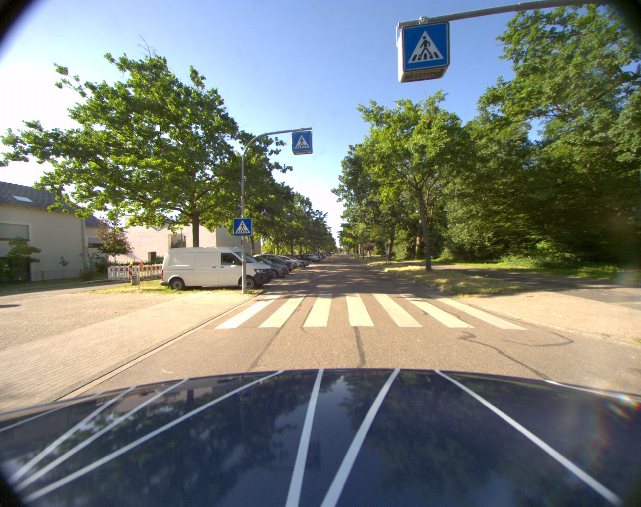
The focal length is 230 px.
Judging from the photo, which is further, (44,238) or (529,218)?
(44,238)

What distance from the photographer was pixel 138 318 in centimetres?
657

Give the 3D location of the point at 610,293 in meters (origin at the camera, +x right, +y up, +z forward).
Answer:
(9.48, -1.25, 7.39)

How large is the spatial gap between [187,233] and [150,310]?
40671mm

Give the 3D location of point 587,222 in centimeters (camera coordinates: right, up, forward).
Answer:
(1744, 219, 1475)

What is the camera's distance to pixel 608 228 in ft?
39.4

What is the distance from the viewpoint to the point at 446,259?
1077 inches

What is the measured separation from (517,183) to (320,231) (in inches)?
1966

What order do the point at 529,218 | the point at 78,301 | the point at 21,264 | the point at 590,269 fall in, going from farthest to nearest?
the point at 21,264 → the point at 529,218 → the point at 590,269 → the point at 78,301

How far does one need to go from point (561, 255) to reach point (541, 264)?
1.10m

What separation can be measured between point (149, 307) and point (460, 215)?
24897 mm

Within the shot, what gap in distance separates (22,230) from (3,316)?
21.5 metres

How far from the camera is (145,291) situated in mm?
11110

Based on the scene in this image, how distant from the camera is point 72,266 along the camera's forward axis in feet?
76.7

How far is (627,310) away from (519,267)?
12111mm

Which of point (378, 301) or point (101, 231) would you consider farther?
point (101, 231)

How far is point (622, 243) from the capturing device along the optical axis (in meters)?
12.6

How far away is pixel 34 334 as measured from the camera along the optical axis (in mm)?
5399

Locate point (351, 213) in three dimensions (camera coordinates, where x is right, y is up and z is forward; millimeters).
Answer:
(4142, 5793, 31000)

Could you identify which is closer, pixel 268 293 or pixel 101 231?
pixel 268 293

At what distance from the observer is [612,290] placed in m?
7.72

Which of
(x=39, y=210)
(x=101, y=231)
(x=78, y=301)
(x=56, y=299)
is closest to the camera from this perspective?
(x=78, y=301)

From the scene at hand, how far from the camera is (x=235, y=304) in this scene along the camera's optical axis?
821 cm
